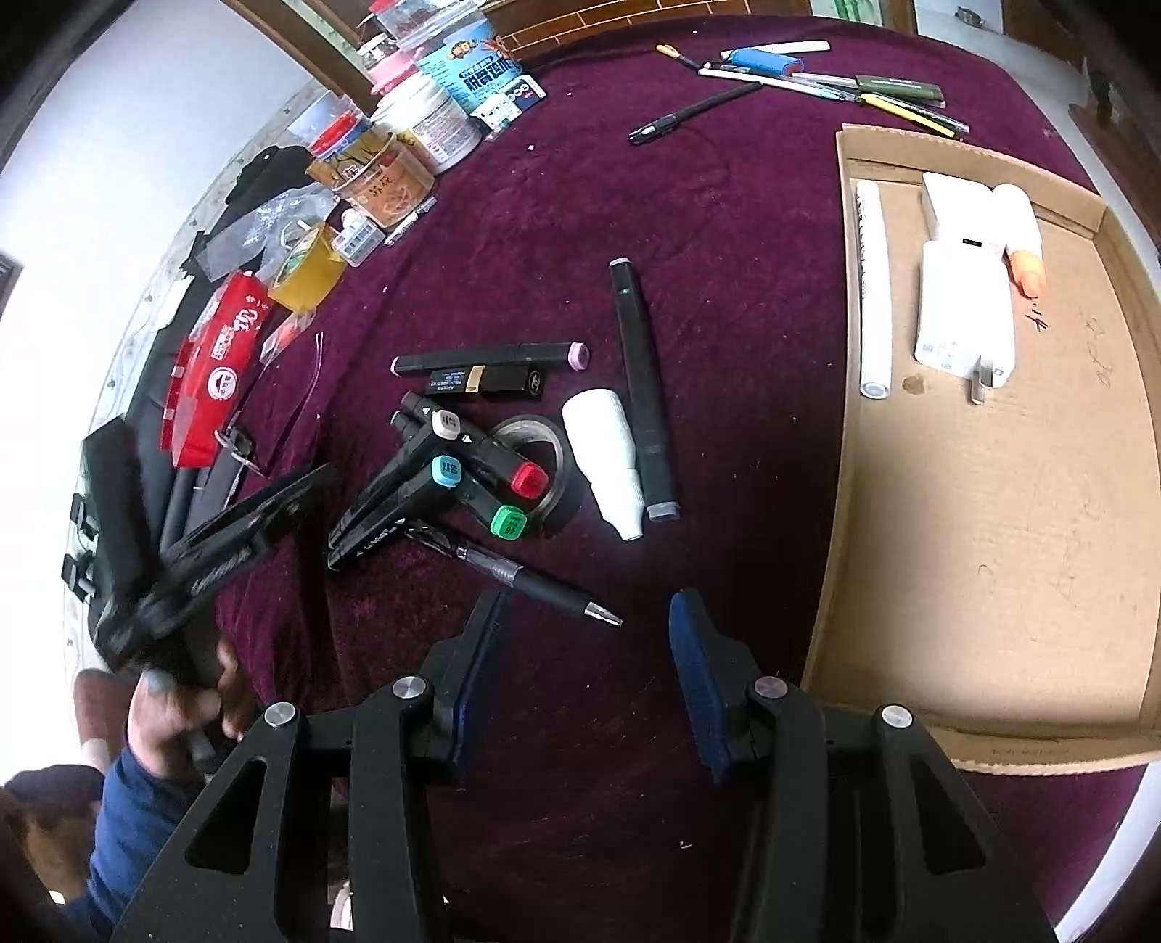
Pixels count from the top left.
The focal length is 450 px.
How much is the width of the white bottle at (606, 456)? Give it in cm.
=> Approximately 2.4 cm.
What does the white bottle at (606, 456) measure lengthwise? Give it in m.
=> It measures roughly 0.067 m.
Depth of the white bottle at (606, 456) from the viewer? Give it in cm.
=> Somewhere near 18.5 cm.
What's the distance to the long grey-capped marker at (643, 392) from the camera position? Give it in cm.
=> It's roughly 19.4 cm from the lens.
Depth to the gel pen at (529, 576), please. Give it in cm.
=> Approximately 19.7 cm.
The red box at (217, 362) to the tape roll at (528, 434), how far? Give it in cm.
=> ~90.7 cm
